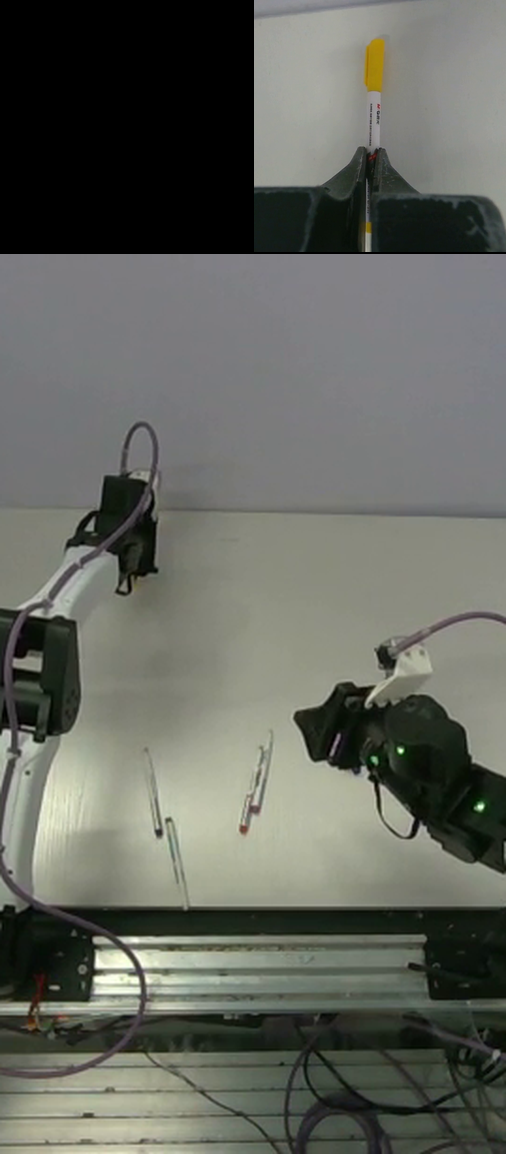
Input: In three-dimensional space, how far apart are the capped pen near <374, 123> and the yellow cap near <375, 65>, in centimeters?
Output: 3.9
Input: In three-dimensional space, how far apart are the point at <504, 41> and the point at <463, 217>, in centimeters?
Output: 18.1
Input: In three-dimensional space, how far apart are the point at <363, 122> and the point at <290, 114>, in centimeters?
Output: 6.2
